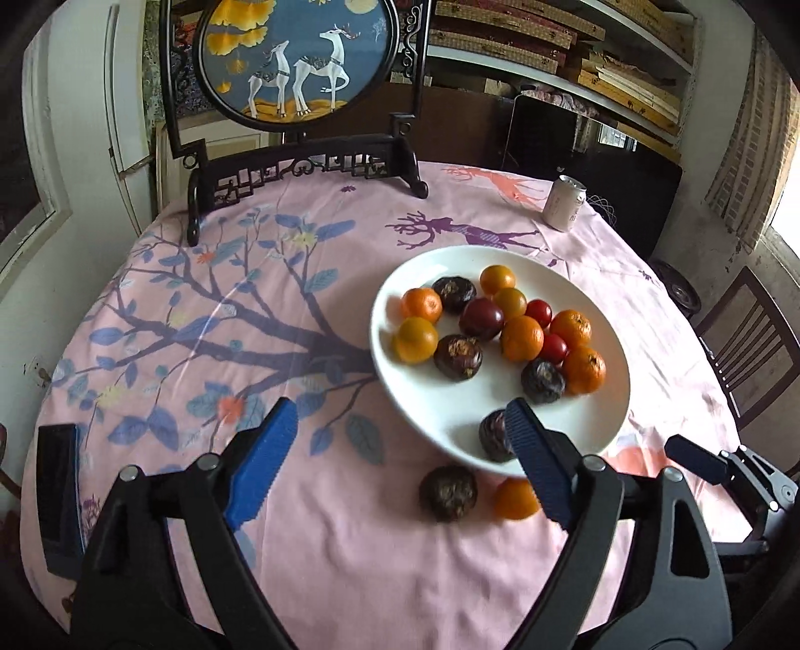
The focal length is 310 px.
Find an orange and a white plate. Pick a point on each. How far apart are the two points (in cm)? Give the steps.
Orange: pixel (520, 337), depth ≈ 24.6 cm
White plate: pixel (443, 409), depth ≈ 22.7 cm
Offset across the image ≈ 8.7 cm
Depth offset = 24.6 − 22.7 = 1.9 cm
Total distance = √(offset across the image² + depth offset²) = √(8.7² + 1.9²) = 8.9 cm
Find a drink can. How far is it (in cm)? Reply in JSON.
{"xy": [568, 195], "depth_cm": 43.1}
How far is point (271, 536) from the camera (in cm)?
15.3
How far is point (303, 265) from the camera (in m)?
0.34
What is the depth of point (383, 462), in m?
0.20
